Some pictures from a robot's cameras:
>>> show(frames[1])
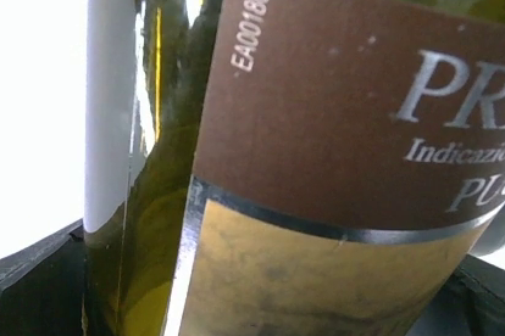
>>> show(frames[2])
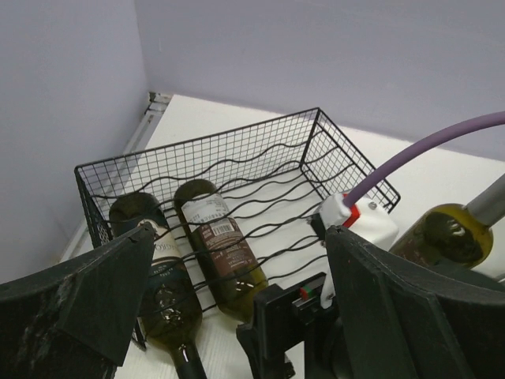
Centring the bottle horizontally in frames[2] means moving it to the right.
